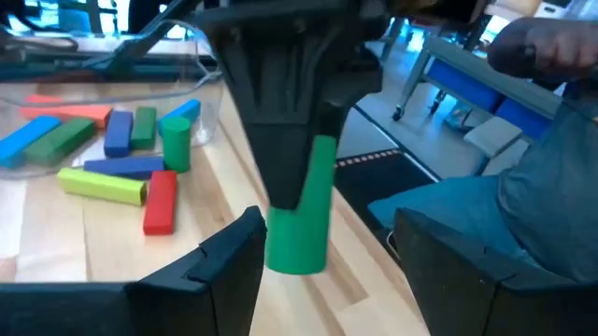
Prompt: Hey, is the green cylinder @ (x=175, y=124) at most 400 mm away from the gripper's fingertips if you measure in a straight line?
Response: yes

Prompt: Say the red bar @ (x=161, y=204) slides left. Does it end up farther from the gripper?
Response: yes

Prompt: how far and which way, in camera directions (left/right, up/down, forward/back), is the green cylinder @ (x=175, y=124) from the yellow-green bar @ (x=86, y=183)? Roughly is fine.
Response: right 68 mm, up 61 mm, forward 39 mm

Prompt: Vertical direction only, in the image: which way is the red bar @ (x=161, y=204) from the green cylinder, up or down?
Response: down

Prompt: Along the gripper's pointing axis, does a displacement of 400 mm bring the fingertips beyond the plane level with the red bar @ (x=161, y=204)?
Response: yes

